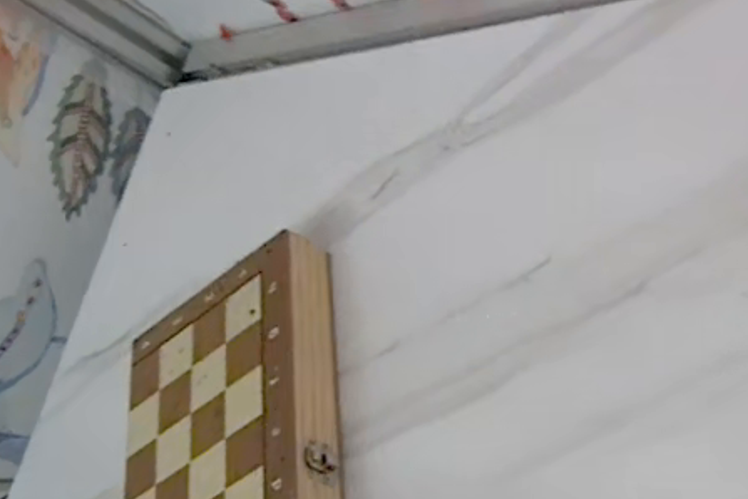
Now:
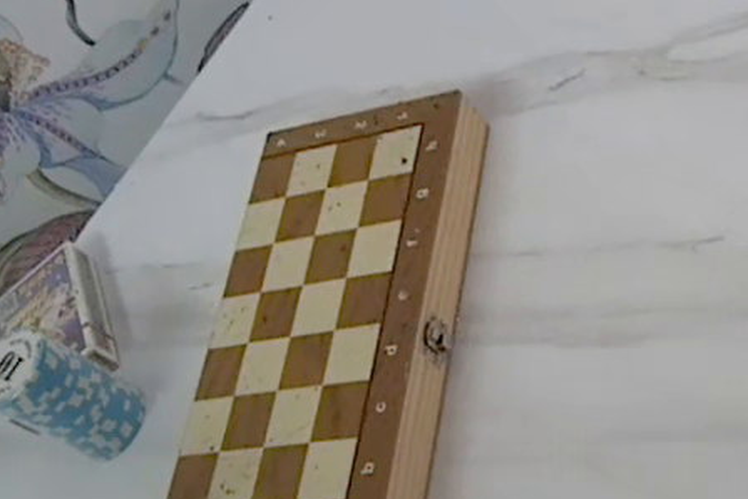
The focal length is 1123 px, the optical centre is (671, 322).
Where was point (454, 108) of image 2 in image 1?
[285, 246]
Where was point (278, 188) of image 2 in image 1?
[152, 385]
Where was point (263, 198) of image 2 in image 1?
[141, 400]
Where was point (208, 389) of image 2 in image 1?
out of view
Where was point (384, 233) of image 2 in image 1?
[248, 383]
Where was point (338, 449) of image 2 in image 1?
out of view
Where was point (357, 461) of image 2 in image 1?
out of view
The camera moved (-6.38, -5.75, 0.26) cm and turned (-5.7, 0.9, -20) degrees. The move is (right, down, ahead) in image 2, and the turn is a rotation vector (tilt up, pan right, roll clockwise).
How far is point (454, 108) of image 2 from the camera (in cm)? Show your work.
Match in image 1: (285, 246)
Lens distortion: small, but non-square pixels can throw off triangulation
Estimated depth ≈ 54.4 cm
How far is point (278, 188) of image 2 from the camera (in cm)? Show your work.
Match in image 1: (152, 385)
Lens distortion: small, but non-square pixels can throw off triangulation
Estimated depth ≈ 57.1 cm
